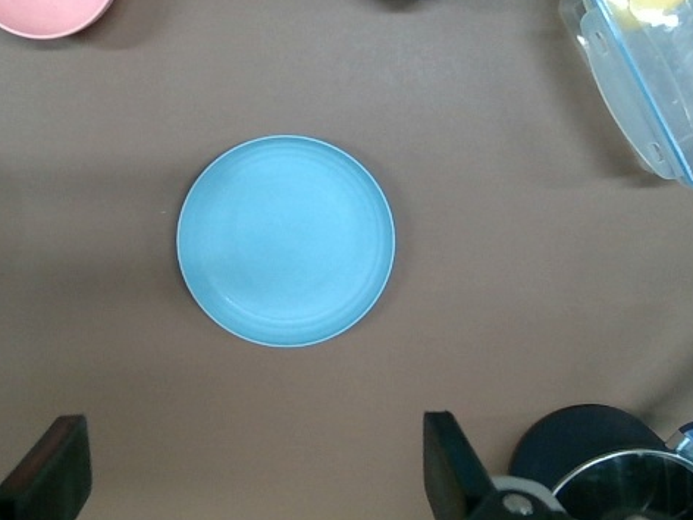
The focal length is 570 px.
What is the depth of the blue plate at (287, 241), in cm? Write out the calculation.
True size: about 20.2 cm
Edges: (178, 240), (394, 240)
Size in pixels = 394 - 178 = 216 px
Distance = focal length * true size / size in pixels = 570 * 20.2 / 216 = 53.3 cm
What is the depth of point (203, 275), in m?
0.539
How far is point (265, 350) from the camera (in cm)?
56.2
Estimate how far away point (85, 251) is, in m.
0.546
